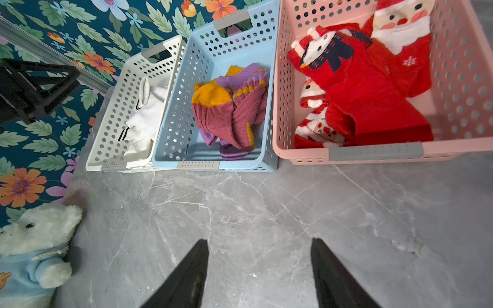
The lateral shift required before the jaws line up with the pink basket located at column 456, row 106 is 9.2 in right.
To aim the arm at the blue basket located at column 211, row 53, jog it 4.3 in left and 3.8 in up.
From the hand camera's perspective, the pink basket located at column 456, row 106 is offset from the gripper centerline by 1.6 in up.
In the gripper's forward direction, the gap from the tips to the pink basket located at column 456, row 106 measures 5.5 in.
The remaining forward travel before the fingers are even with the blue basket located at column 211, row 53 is 16.1 in.
